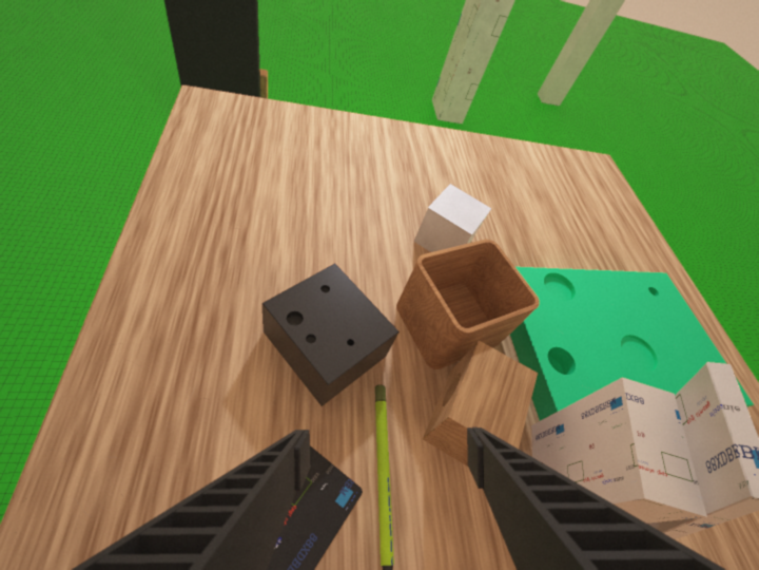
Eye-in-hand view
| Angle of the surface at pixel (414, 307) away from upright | 0° |
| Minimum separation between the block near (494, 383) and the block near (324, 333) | 4.9cm |
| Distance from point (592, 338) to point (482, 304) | 9.4cm |
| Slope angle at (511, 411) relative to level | 0° |
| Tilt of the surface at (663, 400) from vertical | 90° |
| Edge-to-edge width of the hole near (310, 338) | 0.7cm |
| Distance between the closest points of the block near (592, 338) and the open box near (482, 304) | 1.0cm |
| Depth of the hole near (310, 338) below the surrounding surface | 0.4cm |
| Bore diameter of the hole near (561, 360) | 2.3cm |
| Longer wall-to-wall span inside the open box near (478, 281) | 7.0cm |
